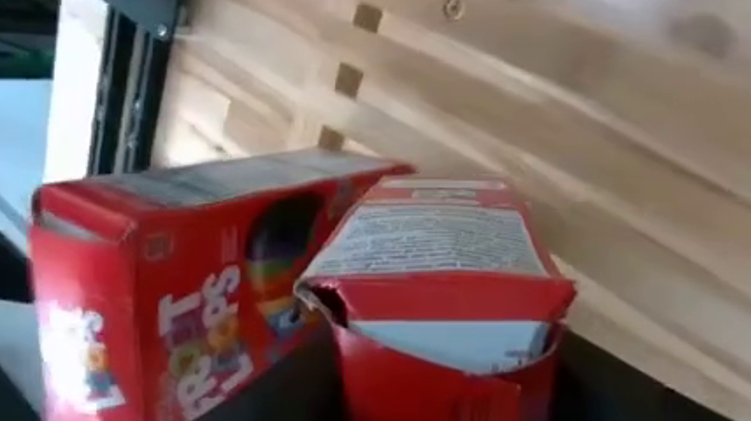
[request] Current distance from fingertips to the red cereal box at pixel 436,362? Roughly is fine. Tell me briefly.
[reply] 4 centimeters.
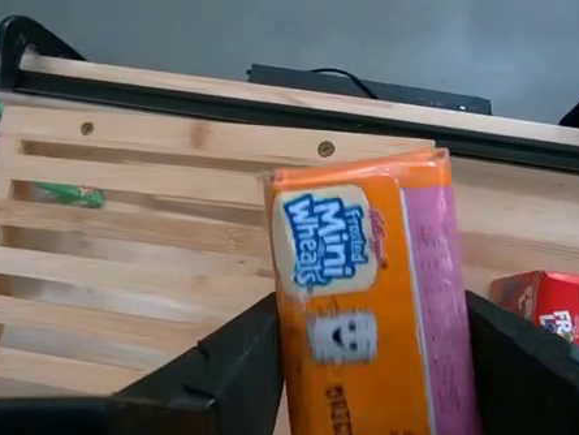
[request] Current distance from fingertips to the orange cereal box at pixel 368,326? Roughly is fine. Tell me briefly.
[reply] 2 centimeters.
